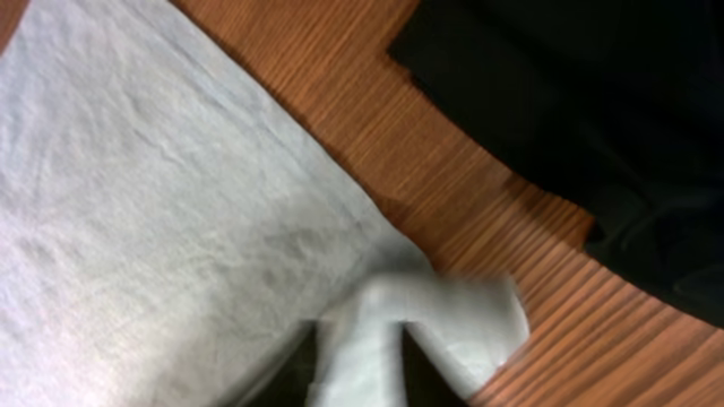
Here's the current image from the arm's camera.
Query: If the camera turned toward the dark garment at [577, 83] and badly overshot, from which edge of the view would the dark garment at [577, 83] leave, right or left?
Result: left
Query: To tow the cloth at [192, 230] toward the nearer side edge of the picture, do you pull it right?
Result: no
